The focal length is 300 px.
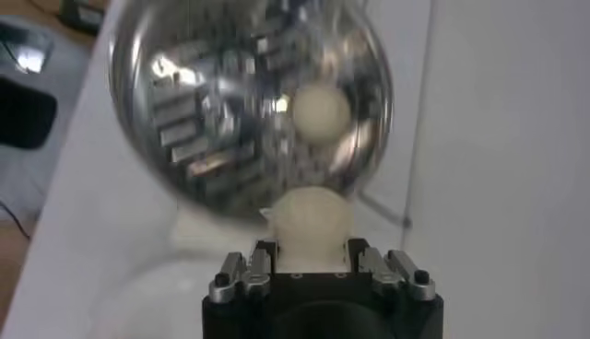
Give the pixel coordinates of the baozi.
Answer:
(312,222)

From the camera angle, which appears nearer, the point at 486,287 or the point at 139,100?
the point at 139,100

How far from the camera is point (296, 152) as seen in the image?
387mm

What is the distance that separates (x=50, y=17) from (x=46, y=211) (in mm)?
1024

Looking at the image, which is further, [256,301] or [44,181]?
[44,181]

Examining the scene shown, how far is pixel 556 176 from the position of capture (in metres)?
0.708

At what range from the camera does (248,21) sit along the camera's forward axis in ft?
1.269

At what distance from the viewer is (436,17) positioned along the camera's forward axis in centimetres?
67.0

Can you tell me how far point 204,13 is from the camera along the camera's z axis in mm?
370

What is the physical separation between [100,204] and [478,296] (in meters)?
0.705

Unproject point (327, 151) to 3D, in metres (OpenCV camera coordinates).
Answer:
(0.039, -0.031, 0.395)

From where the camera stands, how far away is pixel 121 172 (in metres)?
0.456

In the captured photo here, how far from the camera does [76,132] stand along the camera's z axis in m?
0.445

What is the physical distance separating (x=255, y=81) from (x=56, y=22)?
1137 millimetres

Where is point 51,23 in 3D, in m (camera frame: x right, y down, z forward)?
(-0.868, -0.535, 1.061)

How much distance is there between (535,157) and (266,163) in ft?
2.194

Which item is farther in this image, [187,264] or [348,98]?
[187,264]

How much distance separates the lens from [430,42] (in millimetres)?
657
